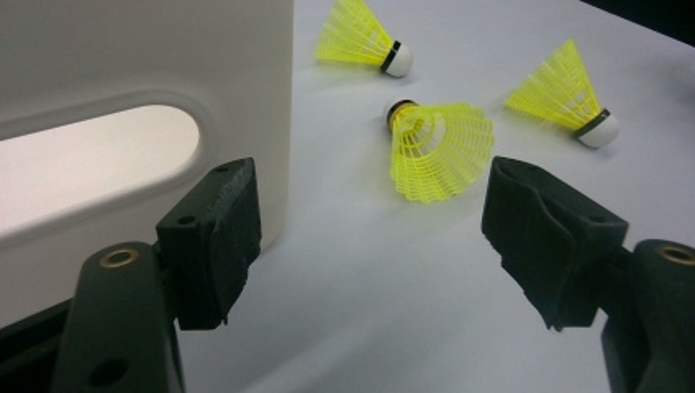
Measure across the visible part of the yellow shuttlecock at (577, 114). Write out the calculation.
Real span ≈ 7.6 cm
Edge pixels: (536, 70), (604, 143)
Apparent span = √((604 − 536)² + (143 − 70)²) = 100 px
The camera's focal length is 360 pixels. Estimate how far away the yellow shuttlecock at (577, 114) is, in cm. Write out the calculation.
Distance from the camera = focal length × real span / apparent span = 360 × 7.6 / 100 = 27.4 cm
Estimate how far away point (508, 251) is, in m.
0.09
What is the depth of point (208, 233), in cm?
7.4
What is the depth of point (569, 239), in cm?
7.4
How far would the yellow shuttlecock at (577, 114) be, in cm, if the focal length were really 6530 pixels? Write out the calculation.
Distance from the camera = focal length × real span / apparent span = 6530 × 7.6 / 100 = 496.3 cm
